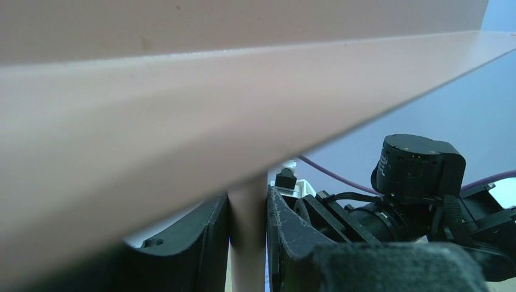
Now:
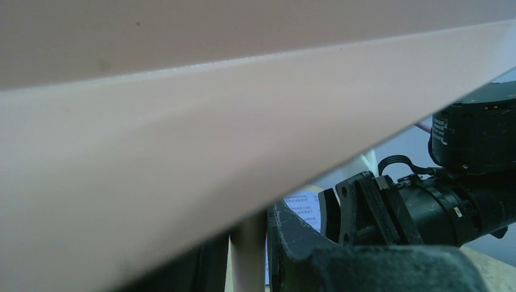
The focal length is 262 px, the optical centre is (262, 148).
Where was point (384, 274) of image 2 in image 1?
on the gripper
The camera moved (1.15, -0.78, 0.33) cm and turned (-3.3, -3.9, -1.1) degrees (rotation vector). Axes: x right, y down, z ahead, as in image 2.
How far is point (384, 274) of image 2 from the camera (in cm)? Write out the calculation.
Same point in image 1: it moves with the camera, so can't triangulate
Depth: about 3.1 cm
